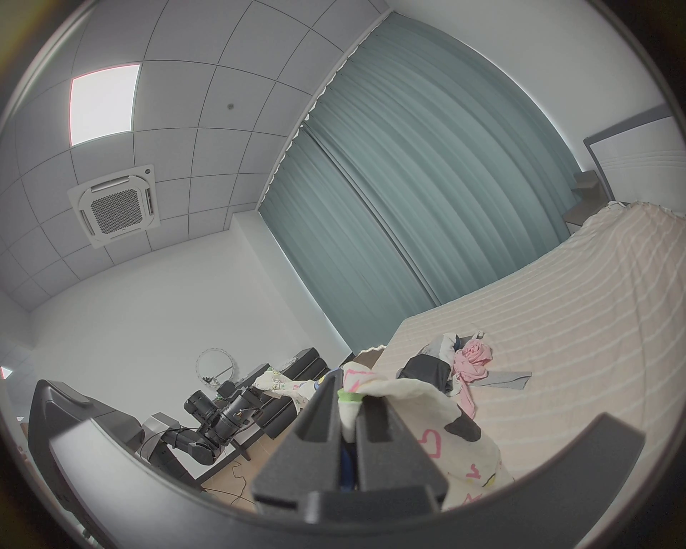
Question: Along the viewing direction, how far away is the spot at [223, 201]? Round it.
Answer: 2.2 m

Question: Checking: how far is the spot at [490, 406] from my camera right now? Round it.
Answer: 0.4 m

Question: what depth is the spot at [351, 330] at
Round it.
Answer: 2.6 m

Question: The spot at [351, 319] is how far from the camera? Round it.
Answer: 2.5 m

